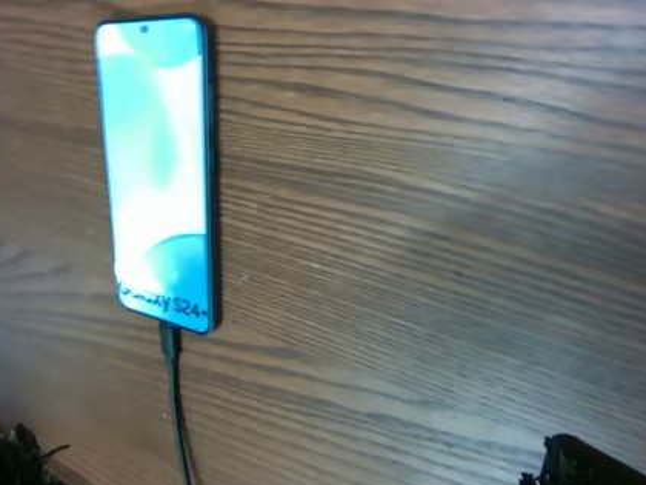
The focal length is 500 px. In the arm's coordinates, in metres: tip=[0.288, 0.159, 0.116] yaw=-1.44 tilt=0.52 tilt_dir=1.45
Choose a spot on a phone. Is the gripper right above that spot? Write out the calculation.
Phone: at (154, 48)
Spot straight below the gripper: (456, 280)
Gap right in the image ≈ -0.147 m
Gap up in the image ≈ 0.093 m
Image right, in the arm's axes = (cos(yaw), sin(yaw)) = (cos(-1.44), sin(-1.44)) = (0.130, -0.991)
Image up, in the arm's axes = (-sin(yaw), cos(yaw)) = (0.991, 0.130)
Move = gap right × image right + gap up × image up = -0.147 × (0.130, -0.991) + 0.093 × (0.991, 0.130) = (0.073, 0.158) m
New position = tip + move = (0.288, 0.159) + (0.073, 0.158) = (0.361, 0.317) m
Distance to move = √(0.073² + 0.158²) = 0.174 m
Lined up (within 0.02 m)? 0.174 ≥ 0.02, so no
